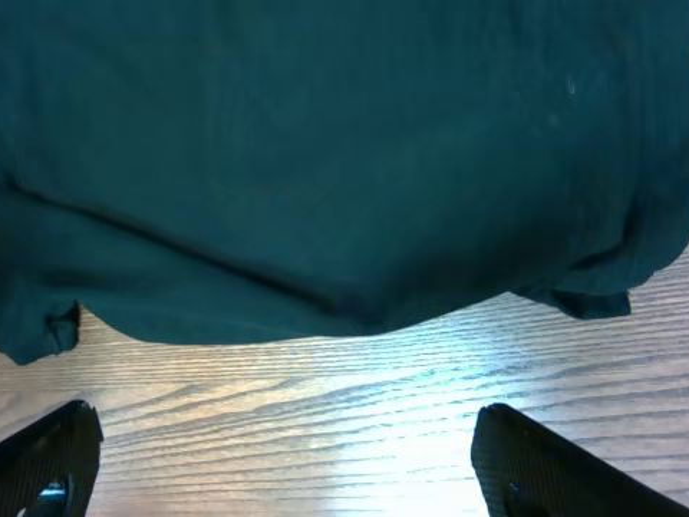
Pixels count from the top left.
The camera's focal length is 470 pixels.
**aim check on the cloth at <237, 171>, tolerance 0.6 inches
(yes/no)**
no

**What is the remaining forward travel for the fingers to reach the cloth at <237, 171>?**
18.9 centimetres in the pointing direction.

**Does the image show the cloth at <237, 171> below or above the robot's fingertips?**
In the image, the cloth at <237, 171> is above the robot's fingertips.

